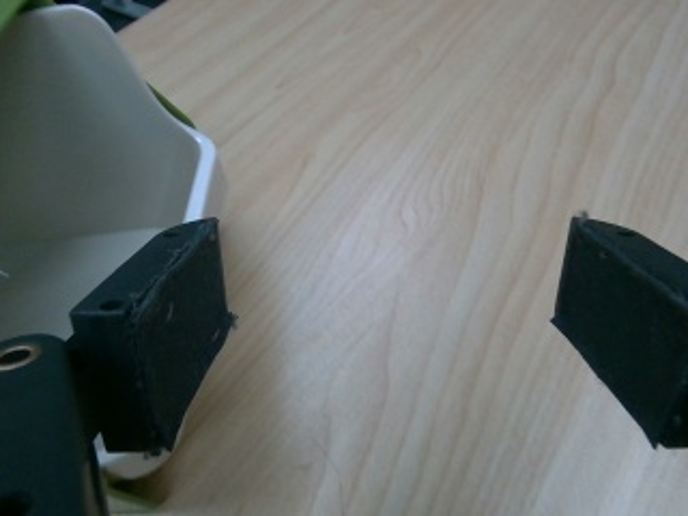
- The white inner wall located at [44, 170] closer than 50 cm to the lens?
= yep
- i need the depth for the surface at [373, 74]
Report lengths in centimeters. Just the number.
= 32.3
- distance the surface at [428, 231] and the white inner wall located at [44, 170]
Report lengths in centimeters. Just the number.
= 18.9
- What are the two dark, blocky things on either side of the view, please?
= The gripper's fingers
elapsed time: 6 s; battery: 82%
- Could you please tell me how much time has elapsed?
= 6 seconds
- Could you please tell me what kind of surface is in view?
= A light wood-grain surface
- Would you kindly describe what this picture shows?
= Two black gripper fingers are open above a light wood-grain surface, with part of a white, curved-edged container on the left.
